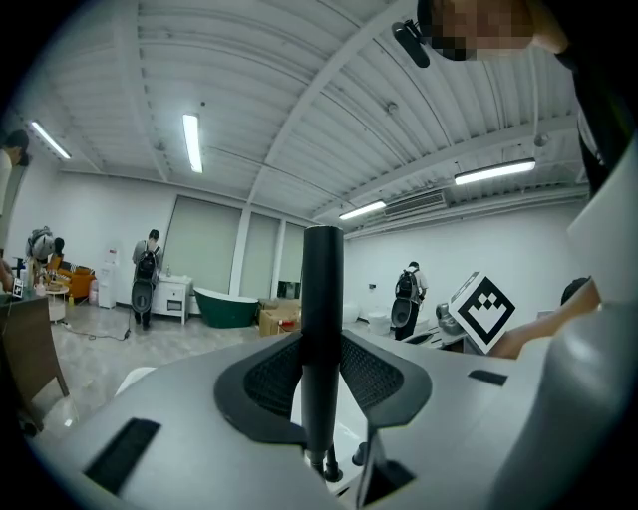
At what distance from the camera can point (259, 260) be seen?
11.611 feet

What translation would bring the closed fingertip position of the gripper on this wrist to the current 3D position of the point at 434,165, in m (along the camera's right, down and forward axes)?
(1.565, -1.294, 1.450)

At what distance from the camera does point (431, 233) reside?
289.0 cm

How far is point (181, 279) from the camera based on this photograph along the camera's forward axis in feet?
7.533

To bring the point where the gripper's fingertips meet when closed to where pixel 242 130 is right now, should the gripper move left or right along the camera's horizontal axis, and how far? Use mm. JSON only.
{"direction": "left", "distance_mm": 1005}

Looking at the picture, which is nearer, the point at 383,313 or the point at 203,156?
the point at 203,156

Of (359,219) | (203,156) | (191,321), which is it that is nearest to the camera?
(203,156)

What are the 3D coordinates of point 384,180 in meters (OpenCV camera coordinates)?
(1.092, -1.263, 2.217)

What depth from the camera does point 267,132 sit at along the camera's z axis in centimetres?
159.6

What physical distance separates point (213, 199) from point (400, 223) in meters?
4.259

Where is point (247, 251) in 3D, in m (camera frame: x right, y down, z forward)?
(-1.664, -0.132, 3.381)

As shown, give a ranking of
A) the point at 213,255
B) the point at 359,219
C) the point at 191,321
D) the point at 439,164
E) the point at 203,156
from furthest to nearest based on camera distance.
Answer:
the point at 359,219, the point at 213,255, the point at 191,321, the point at 203,156, the point at 439,164

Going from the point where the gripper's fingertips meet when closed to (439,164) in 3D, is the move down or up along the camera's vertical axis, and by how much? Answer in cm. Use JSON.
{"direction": "up", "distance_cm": 129.8}

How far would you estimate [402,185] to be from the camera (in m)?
2.401

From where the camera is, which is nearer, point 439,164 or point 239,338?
point 439,164

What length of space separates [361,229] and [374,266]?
1096 mm

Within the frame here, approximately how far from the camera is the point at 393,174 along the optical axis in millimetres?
2079

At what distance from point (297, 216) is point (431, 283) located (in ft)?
12.038

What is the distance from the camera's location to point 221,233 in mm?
3056

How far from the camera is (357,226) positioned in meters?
4.461

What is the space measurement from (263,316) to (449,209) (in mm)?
3910

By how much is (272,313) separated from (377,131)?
10.018ft

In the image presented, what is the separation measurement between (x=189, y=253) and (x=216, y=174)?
68.11 inches

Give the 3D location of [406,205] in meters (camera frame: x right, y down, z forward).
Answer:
(1.778, -1.041, 2.707)

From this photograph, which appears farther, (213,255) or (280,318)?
(213,255)

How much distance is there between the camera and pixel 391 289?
3533mm

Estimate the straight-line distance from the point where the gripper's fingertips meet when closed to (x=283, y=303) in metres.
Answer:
2.991
